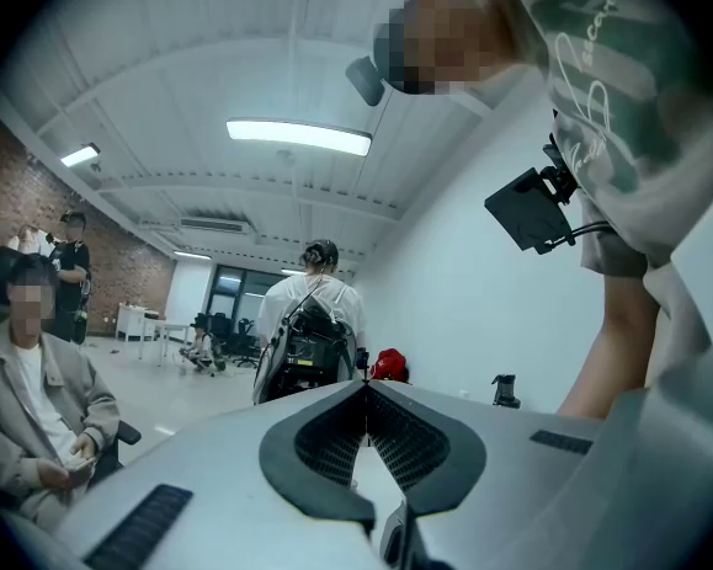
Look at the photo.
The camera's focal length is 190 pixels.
### please estimate depth for pixel (293, 190)
205 centimeters

### please estimate depth for pixel (379, 143)
156 centimeters

### please estimate depth for pixel (446, 234)
132 centimeters

### please estimate depth for pixel (386, 374)
149 centimeters

### please estimate depth for pixel (390, 318)
194 centimeters

